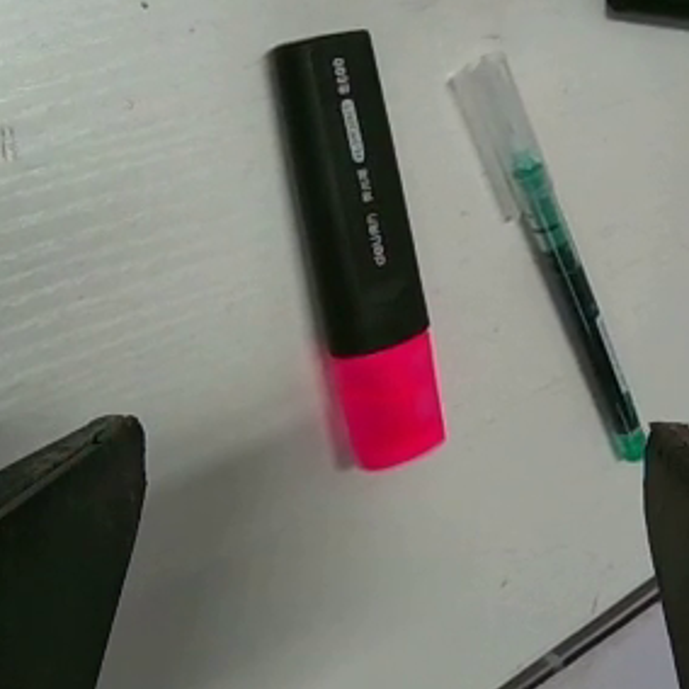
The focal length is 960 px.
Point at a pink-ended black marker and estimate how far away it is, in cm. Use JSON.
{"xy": [357, 234], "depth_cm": 22.0}
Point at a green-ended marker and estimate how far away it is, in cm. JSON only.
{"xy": [486, 95], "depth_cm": 24.3}
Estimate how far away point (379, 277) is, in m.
0.224
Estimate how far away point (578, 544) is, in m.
0.312
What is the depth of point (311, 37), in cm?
20.9
